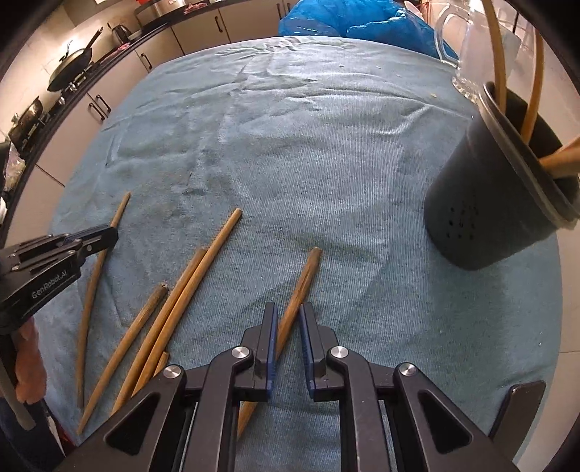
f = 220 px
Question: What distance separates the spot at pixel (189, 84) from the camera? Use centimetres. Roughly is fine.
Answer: 24 cm

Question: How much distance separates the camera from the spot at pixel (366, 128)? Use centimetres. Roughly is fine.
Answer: 16 cm

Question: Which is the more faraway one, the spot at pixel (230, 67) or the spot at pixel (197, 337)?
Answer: The spot at pixel (230, 67)

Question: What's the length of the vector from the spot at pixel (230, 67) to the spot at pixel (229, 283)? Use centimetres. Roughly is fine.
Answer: 31 cm

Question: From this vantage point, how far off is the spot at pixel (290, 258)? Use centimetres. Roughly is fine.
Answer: 14 cm

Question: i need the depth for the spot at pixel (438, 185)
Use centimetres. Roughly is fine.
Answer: 11 cm

